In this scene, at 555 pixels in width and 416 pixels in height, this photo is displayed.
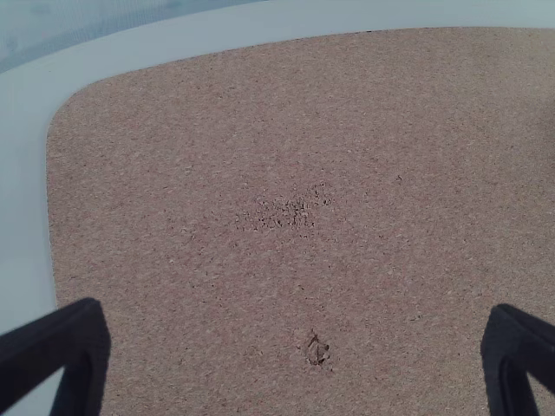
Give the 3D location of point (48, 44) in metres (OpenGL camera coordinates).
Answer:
(-0.364, 0.250, -0.561)

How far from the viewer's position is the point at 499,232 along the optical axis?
0.246 m

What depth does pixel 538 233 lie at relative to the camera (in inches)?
9.76

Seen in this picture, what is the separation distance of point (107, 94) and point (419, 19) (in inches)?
8.92

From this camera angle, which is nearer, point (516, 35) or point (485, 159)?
point (485, 159)

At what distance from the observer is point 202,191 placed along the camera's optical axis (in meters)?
0.241

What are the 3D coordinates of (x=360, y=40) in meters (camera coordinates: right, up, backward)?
(0.041, 0.118, -0.299)

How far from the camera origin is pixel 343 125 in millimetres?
266

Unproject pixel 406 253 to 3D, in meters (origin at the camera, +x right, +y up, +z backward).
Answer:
(0.054, -0.019, -0.236)

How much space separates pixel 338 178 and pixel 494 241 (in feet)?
0.306

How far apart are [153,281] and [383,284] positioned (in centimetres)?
11.2

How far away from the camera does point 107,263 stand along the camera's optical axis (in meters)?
0.221

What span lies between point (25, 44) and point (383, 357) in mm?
633

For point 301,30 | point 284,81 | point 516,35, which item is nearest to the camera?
point 284,81

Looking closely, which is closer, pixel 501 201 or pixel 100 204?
pixel 100 204

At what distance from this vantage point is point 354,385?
0.206 metres

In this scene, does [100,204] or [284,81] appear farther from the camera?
[284,81]

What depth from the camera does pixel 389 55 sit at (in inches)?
11.61

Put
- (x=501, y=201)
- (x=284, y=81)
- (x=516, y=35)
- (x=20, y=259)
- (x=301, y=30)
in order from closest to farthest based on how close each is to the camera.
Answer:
(x=20, y=259), (x=501, y=201), (x=284, y=81), (x=301, y=30), (x=516, y=35)

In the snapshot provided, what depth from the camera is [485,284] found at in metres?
0.232

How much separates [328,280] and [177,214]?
0.082m

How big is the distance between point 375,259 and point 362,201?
0.032 m

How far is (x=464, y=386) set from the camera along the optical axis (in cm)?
20.7
